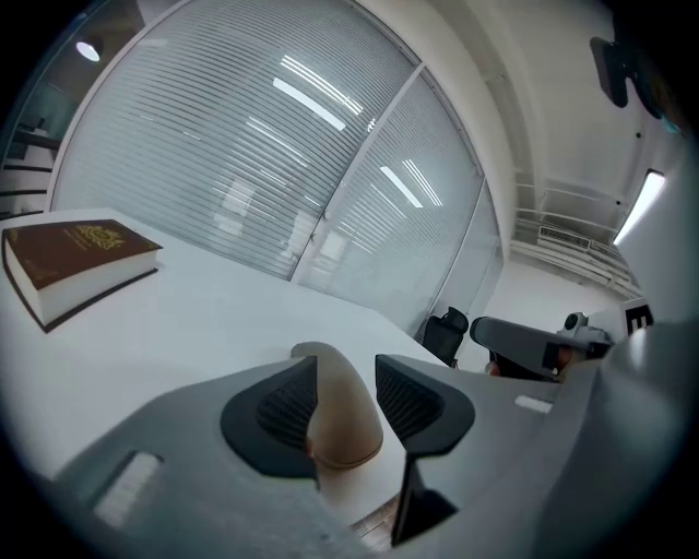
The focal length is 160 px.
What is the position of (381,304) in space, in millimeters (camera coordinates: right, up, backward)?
(188, -164, -958)

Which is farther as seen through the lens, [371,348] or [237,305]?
[371,348]

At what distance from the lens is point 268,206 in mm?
510

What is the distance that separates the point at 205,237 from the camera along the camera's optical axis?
431 mm

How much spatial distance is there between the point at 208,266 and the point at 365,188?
2.129 feet

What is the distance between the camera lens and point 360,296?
851 millimetres

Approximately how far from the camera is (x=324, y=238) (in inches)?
25.60

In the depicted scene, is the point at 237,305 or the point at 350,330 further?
the point at 350,330

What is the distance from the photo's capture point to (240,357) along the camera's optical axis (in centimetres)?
19.1

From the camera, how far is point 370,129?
580 mm

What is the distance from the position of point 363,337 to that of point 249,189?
1.977 feet

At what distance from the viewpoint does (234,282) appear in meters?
0.368

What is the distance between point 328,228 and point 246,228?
1.000ft

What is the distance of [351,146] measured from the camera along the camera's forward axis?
578 mm

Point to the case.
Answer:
[342,420]

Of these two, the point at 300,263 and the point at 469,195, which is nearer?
the point at 300,263

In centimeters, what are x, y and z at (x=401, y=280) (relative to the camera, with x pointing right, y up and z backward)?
(31.4, -2.2, -98.0)

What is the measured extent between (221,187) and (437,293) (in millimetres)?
1489
